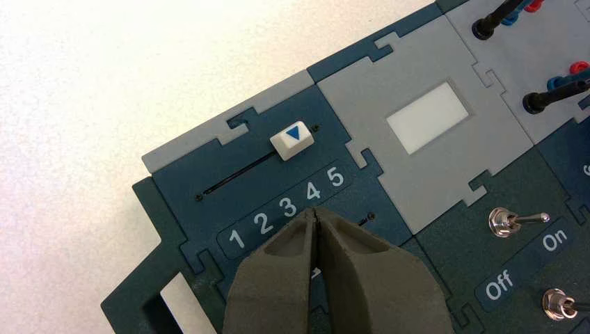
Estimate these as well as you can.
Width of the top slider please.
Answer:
1.9 cm.
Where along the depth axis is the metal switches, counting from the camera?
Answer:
16.4 cm.
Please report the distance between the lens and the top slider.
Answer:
14.5 cm.
